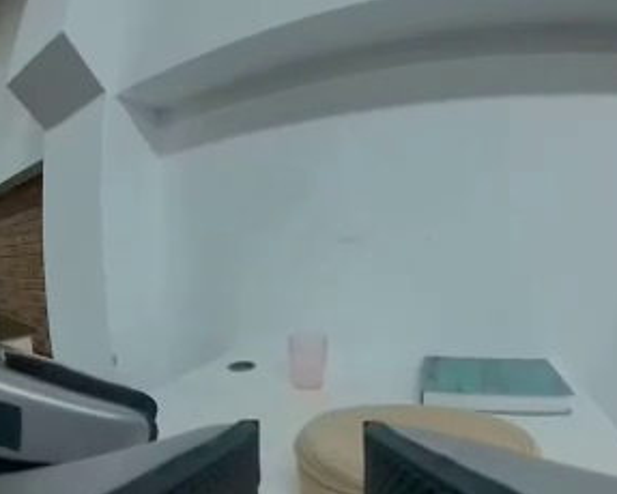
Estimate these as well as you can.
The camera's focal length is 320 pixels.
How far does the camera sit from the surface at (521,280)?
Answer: 584 millimeters
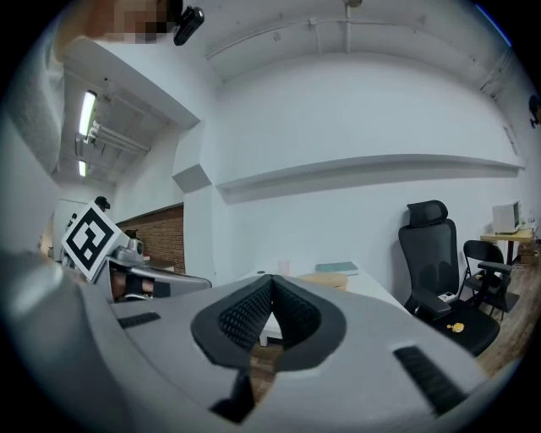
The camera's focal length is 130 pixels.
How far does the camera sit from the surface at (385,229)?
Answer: 742 millimeters
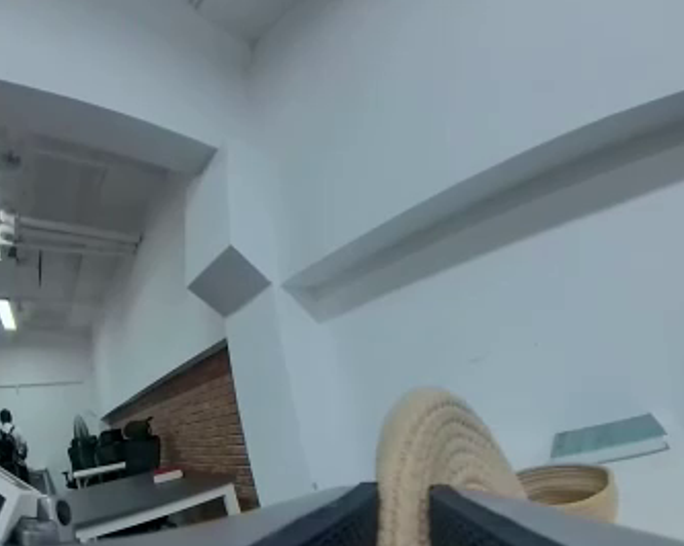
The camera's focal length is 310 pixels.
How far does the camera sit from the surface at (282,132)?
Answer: 1402 millimeters
